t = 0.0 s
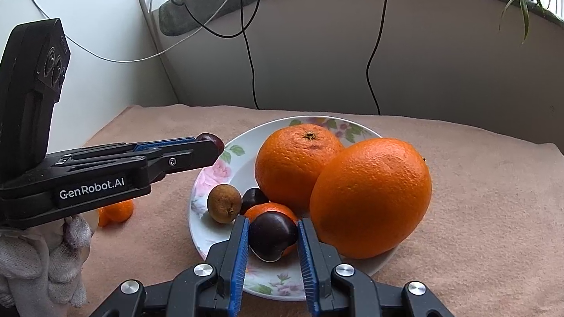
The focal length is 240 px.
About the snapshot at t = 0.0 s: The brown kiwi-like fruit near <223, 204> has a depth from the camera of 0.175 m.
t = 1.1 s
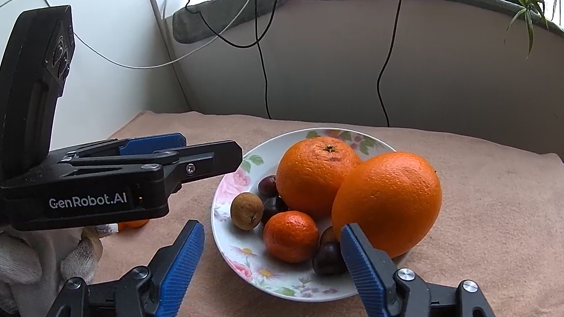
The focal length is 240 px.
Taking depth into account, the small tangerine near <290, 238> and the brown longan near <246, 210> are 0.043 m apart.
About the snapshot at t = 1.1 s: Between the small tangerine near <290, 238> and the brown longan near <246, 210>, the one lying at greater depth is the brown longan.
